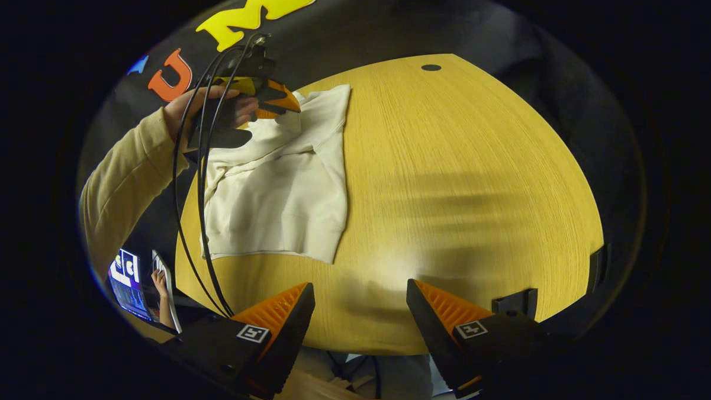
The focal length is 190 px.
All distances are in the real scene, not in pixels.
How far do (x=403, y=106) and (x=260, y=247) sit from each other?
1.249 feet

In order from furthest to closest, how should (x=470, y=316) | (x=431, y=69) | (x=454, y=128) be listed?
1. (x=431, y=69)
2. (x=454, y=128)
3. (x=470, y=316)

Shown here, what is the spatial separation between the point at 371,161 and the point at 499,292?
0.856ft

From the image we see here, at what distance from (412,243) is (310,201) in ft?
0.520

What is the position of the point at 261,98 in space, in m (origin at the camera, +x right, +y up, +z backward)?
(-0.149, 0.182, -0.233)

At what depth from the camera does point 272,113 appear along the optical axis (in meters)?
0.286

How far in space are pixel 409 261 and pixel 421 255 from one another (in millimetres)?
15

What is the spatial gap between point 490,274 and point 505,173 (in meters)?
0.146

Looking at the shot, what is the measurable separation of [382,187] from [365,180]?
0.029 metres

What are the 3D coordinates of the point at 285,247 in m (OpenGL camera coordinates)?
(-0.099, -0.074, -0.245)

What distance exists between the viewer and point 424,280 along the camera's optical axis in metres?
0.180

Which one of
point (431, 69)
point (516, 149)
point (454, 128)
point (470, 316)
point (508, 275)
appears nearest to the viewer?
point (470, 316)

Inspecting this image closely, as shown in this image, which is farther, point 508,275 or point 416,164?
point 416,164

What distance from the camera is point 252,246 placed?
29.2 centimetres

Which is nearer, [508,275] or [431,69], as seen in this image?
[508,275]

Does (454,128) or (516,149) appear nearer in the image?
(516,149)

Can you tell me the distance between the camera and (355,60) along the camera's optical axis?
0.457 meters

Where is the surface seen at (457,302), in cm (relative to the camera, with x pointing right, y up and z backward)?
(6.6, -7.6, -9.4)

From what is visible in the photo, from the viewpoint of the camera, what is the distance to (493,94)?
250 mm

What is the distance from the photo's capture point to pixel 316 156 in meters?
0.312

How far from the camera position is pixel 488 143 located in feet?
0.706

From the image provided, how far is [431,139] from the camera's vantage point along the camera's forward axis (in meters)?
0.253

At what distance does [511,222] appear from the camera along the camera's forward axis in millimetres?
164
